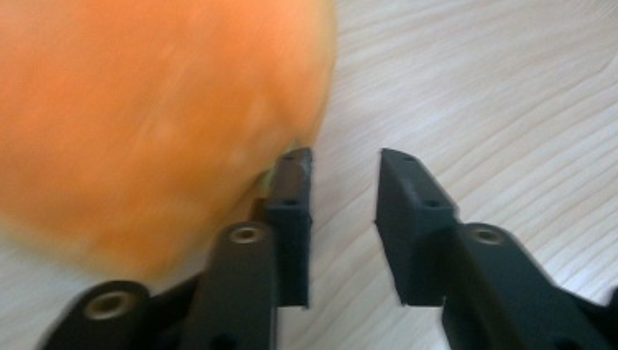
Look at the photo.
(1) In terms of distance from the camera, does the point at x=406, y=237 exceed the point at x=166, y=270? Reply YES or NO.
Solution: NO
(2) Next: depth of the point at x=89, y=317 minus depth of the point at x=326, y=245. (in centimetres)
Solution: -9.7 cm
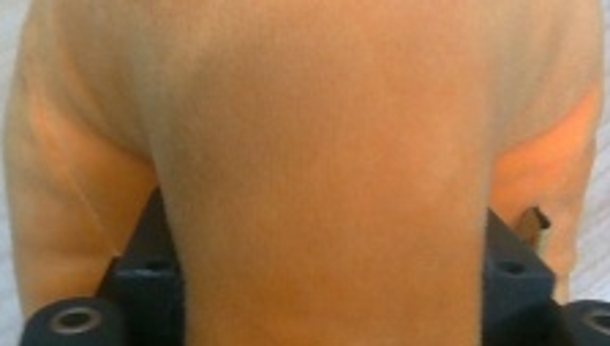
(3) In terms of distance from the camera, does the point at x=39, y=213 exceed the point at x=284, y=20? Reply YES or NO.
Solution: YES
